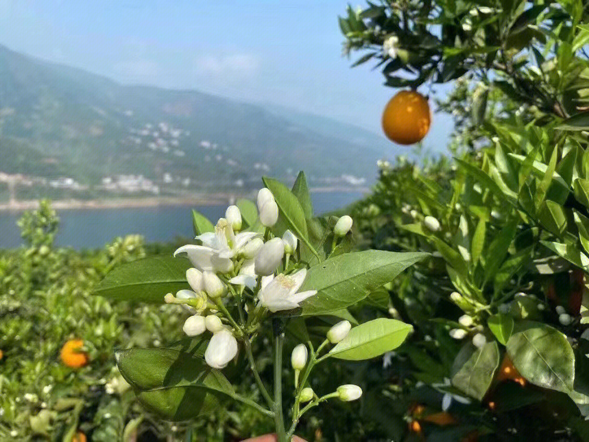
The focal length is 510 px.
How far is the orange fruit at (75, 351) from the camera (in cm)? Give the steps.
Edge pixels: (74, 338), (74, 368)
True size ≈ 6.4 cm
Size in pixels = 368 - 338 = 30 px
Distance = focal length * true size / size in pixels = 510 * 6.4 / 30 = 108.8 cm
